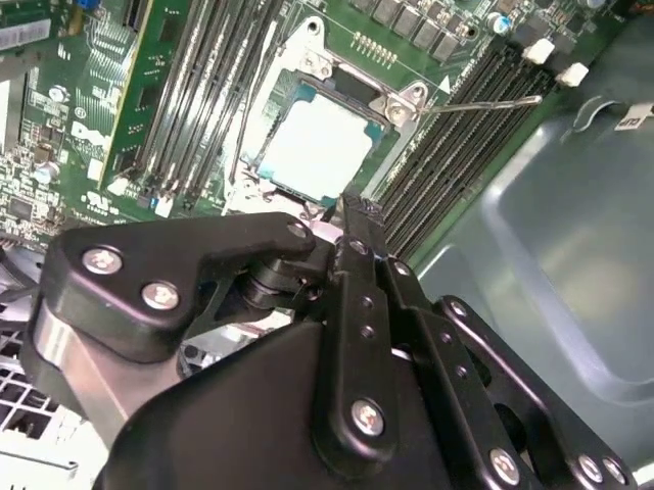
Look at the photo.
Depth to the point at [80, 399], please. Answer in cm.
6.6

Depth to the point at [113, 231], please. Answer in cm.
7.6

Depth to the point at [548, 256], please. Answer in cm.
16.9

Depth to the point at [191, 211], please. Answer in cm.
22.5

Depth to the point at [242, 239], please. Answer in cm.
9.6

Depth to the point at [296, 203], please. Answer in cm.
21.9

